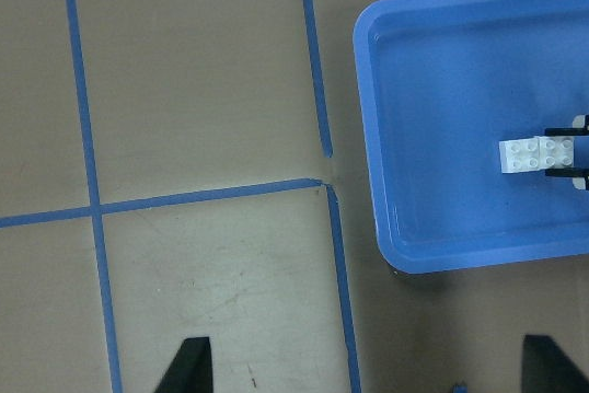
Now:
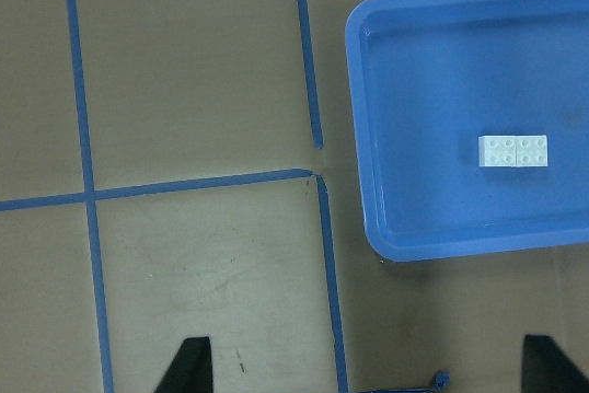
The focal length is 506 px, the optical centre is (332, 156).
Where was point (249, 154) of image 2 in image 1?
[256, 164]
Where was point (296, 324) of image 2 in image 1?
[308, 338]
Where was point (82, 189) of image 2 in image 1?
[88, 203]
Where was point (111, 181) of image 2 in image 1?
[116, 194]
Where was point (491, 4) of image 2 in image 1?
[505, 3]
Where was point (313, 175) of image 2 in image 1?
[323, 185]
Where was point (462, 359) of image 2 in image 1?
[481, 372]
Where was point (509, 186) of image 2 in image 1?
[527, 192]
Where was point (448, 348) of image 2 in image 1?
[466, 361]
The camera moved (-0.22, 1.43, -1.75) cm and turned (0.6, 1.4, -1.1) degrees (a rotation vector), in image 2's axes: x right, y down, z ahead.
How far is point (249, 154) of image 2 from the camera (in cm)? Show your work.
Match in image 1: (256, 164)
Lens distortion: small
Without the rotation = (256, 164) rotated by (-0.6, -1.4, 1.1) degrees = (243, 168)
Shift in y = 168 − 154 = 14 px
Pixels from centre = 168 − 156 = 12 px
Depth = (focal length × move down − pixels from centre × move ahead) ÷ shift = (506 × 1.43 − 12 × (-1.75)) ÷ 14 = (723.58 − (-21)) ÷ 14 = 744.58 ÷ 14 = 53.2 cm
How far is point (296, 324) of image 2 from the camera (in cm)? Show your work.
Match in image 1: (308, 338)
Lens distortion: small
Without the rotation = (308, 338) rotated by (-0.6, -1.4, 1.1) degrees = (292, 344)
Shift in y = 344 − 324 = 20 px
Pixels from centre = 344 − 156 = 188 px
Depth = (focal length × move down − pixels from centre × move ahead) ÷ shift = (506 × 1.43 − 188 × (-1.75)) ÷ 20 = (723.58 − (-329)) ÷ 20 = 1052.58 ÷ 20 = 52.6 cm
